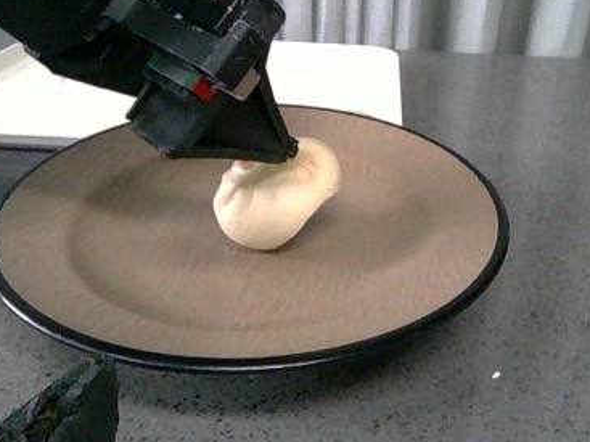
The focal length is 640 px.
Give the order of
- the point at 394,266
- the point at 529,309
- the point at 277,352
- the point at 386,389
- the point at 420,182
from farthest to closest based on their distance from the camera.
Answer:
the point at 420,182 → the point at 529,309 → the point at 394,266 → the point at 386,389 → the point at 277,352

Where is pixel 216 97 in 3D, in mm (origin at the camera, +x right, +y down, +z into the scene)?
(-28, -44, 229)

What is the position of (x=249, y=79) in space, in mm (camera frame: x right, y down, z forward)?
(-16, -51, 231)

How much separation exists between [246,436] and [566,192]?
27.5cm

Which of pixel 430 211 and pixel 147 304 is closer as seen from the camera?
pixel 147 304

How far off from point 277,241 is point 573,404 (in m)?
0.14

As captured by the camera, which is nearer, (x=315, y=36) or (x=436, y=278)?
(x=436, y=278)

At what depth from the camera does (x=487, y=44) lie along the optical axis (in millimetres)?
693

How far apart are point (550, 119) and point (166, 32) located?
0.40m

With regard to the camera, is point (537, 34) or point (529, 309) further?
point (537, 34)

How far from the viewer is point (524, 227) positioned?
364 mm

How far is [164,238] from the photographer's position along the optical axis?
0.996ft

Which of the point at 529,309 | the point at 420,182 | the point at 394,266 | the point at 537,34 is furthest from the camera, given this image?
the point at 537,34

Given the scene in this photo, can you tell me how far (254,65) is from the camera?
0.751ft

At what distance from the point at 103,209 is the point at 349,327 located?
0.494 feet

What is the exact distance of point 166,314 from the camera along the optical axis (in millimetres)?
257

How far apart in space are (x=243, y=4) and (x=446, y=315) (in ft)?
0.41

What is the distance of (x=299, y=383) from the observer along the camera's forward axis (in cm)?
25.2

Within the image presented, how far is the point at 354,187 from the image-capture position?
34.3 cm

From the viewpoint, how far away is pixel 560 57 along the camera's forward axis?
68.7 centimetres

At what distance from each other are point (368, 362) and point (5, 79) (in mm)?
479

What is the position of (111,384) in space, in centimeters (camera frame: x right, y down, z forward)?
(-2.9, 2.6, 10.1)

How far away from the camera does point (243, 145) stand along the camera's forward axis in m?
0.27
